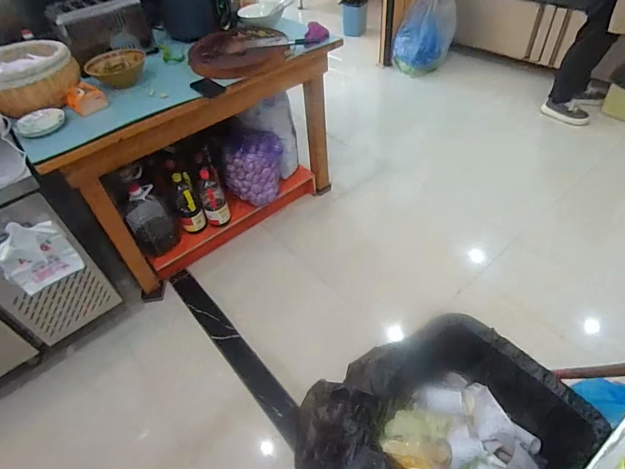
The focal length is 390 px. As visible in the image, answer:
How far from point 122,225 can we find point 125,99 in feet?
1.599

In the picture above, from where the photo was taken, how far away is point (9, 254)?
3.792 ft

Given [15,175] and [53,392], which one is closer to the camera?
[15,175]

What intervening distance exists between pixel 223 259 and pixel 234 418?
2.577 feet

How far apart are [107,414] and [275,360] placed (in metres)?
0.719

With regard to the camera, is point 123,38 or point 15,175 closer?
point 15,175

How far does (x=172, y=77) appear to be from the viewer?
5.081 ft

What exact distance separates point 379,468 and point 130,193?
1.397 meters

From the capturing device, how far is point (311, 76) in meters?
1.697

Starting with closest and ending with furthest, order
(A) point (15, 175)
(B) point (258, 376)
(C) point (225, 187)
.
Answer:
1. (A) point (15, 175)
2. (B) point (258, 376)
3. (C) point (225, 187)

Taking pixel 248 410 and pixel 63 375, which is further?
pixel 63 375

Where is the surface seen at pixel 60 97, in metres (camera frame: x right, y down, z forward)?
(-0.887, -0.486, 1.371)

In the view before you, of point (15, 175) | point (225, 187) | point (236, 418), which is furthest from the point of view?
point (225, 187)

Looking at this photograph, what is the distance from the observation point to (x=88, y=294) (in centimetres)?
145.9

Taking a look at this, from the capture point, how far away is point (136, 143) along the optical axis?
4.445 ft

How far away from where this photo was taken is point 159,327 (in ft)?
5.663

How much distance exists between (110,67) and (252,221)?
3.154ft

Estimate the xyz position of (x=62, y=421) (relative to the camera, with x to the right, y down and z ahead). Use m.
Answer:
(-0.995, 0.741, 1.576)

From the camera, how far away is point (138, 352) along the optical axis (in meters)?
1.698

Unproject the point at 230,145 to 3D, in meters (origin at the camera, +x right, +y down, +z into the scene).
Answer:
(-0.391, -0.425, 1.856)

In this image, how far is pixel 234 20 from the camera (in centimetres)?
175.6

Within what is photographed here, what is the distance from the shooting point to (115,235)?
5.189ft

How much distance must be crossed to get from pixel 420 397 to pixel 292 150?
1.399m
